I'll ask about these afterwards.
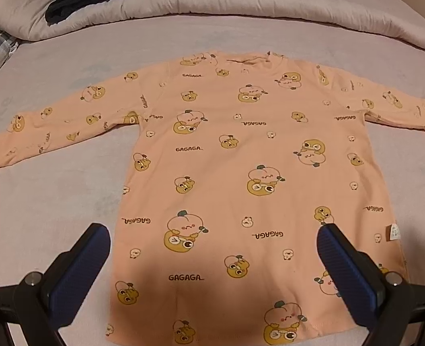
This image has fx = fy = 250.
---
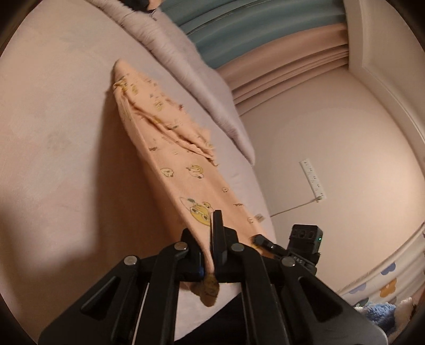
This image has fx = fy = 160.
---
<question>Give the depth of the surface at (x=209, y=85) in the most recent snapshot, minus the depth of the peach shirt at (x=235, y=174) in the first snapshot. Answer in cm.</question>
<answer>54.8 centimeters.</answer>
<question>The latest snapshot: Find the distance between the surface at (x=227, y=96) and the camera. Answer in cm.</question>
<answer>114.0 centimeters.</answer>
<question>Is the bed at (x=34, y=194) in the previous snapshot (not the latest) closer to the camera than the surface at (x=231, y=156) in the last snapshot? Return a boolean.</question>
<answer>True</answer>
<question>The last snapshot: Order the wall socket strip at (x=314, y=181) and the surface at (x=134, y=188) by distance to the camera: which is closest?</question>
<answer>The surface at (x=134, y=188).</answer>
